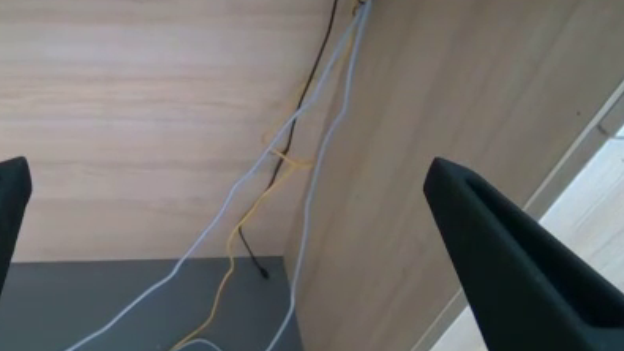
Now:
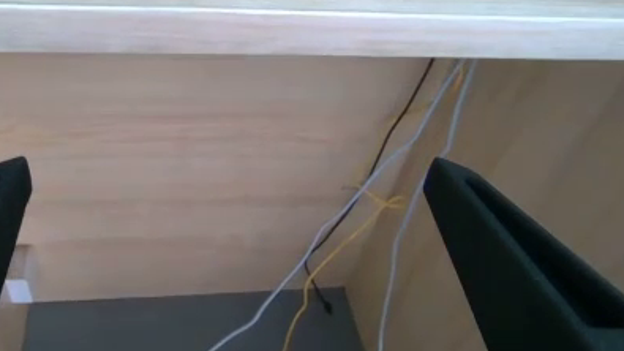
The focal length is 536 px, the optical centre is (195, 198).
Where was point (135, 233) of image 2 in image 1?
[71, 193]
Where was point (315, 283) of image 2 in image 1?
[250, 251]
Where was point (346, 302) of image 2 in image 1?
[283, 270]
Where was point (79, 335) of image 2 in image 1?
[24, 291]
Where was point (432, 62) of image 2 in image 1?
[327, 30]
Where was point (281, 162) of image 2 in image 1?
[201, 126]
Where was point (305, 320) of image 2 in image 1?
[235, 283]
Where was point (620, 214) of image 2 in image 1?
[447, 154]
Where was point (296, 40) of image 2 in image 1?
out of view
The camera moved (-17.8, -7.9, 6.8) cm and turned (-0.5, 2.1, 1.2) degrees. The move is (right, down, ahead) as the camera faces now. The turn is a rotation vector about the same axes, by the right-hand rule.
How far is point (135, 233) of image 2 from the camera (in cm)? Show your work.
Match in image 1: (71, 193)
Lens distortion: small
Without the rotation = (71, 193) rotated by (0.5, -2.1, -1.2) degrees = (50, 191)
Parallax in x = 50 - 135 = -85 px
Pixels from centre = 50 - 195 = -145 px
Depth = (focal length · move right - pixels from centre · move ahead) / parallax = (536 · (-17.8) - (-145) · 6.8) / (-85) = (-9540.8 - (-986)) / (-85) = -8554.8 / (-85) = 100.6 cm
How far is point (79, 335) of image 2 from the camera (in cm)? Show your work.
Match in image 1: (24, 291)
Lens distortion: small
Without the rotation = (24, 291) rotated by (0.5, -2.1, -1.2) degrees = (4, 291)
Parallax in x = 4 - 79 = -75 px
Pixels from centre = 4 - 195 = -191 px
Depth = (focal length · move right - pixels from centre · move ahead) / parallax = (536 · (-17.8) - (-191) · 6.8) / (-75) = (-9540.8 - (-1298.8)) / (-75) = -8242 / (-75) = 109.9 cm
